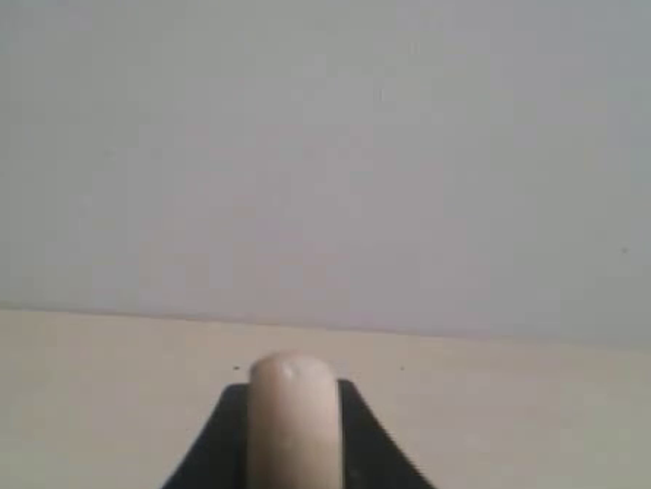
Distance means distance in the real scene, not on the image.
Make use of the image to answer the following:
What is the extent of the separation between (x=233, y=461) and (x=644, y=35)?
1.494 feet

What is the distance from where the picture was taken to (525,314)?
0.546 meters

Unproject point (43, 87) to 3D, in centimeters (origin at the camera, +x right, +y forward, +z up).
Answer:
(-18.4, 46.1, 10.3)

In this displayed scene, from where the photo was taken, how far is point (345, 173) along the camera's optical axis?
49.5 centimetres

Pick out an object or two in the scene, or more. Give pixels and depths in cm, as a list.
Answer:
- pale wooden handle (296,476): 9.0 cm

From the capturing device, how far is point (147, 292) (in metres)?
0.525

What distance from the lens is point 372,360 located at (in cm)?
50.4

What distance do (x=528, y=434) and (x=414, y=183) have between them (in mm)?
175

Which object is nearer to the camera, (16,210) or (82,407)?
(82,407)

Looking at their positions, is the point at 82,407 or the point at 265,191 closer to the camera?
the point at 82,407

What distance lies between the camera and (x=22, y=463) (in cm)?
37.7

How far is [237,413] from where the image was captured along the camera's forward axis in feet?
0.363

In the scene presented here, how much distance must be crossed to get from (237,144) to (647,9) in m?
0.268

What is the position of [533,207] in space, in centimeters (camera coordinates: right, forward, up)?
(14.3, 51.2, 2.6)

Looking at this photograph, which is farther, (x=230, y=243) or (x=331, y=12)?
(x=230, y=243)

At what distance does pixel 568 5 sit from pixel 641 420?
0.858 feet

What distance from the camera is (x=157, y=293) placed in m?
0.526

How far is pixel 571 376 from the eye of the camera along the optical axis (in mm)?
509
